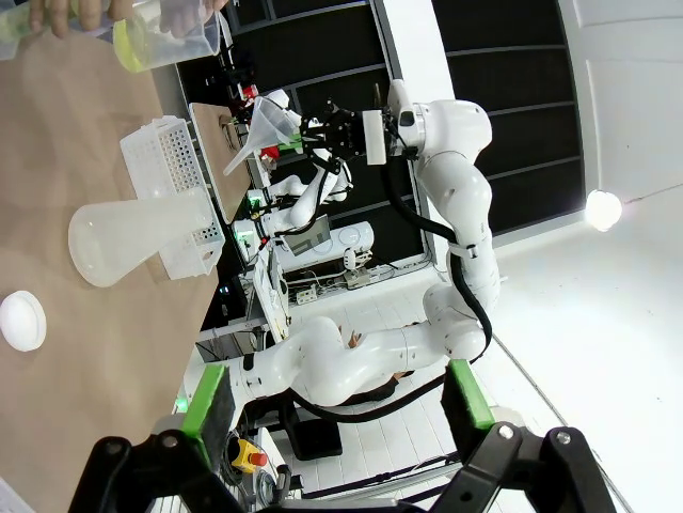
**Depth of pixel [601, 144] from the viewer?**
13.6 feet.

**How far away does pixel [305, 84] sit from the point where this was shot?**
12.6 feet.

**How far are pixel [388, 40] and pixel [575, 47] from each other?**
8.6 feet.

